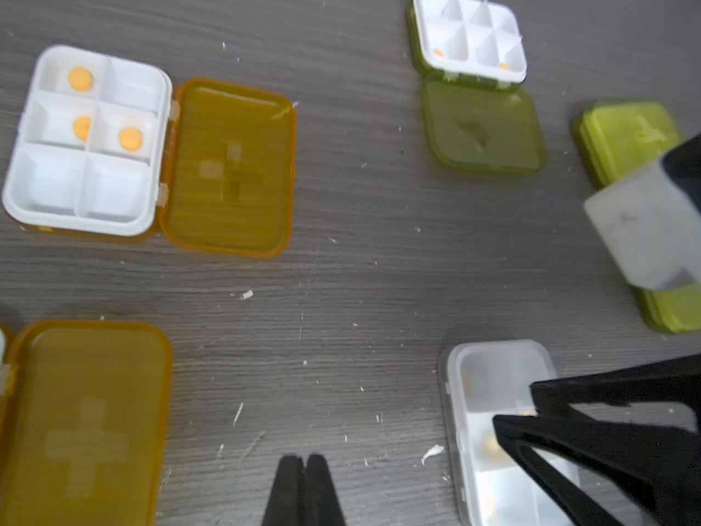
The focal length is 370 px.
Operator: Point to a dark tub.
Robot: not in this picture
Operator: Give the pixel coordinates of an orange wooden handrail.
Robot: not in this picture
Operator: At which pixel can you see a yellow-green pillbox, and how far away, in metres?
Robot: x=468, y=33, 0.309 m
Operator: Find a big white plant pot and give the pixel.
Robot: big white plant pot not found
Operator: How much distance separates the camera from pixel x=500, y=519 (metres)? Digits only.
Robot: 0.216
